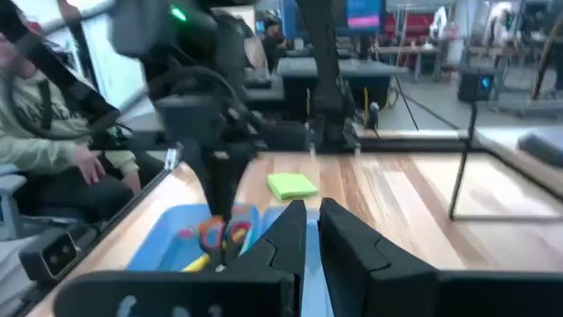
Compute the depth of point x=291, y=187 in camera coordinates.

Approximately 55.0 centimeters

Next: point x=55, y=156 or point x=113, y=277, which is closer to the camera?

Point x=113, y=277

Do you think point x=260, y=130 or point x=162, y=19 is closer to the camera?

Point x=162, y=19

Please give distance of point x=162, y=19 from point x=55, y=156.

Approximately 116.9 centimeters

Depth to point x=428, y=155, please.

Approximately 69.9 centimeters

